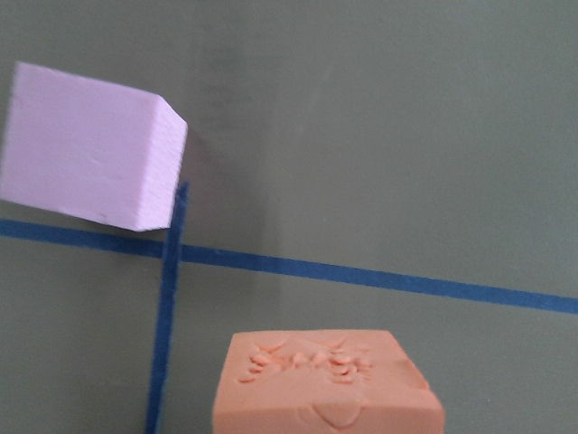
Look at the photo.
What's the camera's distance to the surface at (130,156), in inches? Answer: 7.3 inches
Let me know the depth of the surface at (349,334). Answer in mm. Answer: 152 millimetres
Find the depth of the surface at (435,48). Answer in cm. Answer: 25.0 centimetres
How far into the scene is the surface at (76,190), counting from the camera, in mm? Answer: 184 millimetres
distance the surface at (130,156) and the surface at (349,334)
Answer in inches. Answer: 4.7 inches
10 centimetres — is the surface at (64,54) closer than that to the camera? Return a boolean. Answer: False
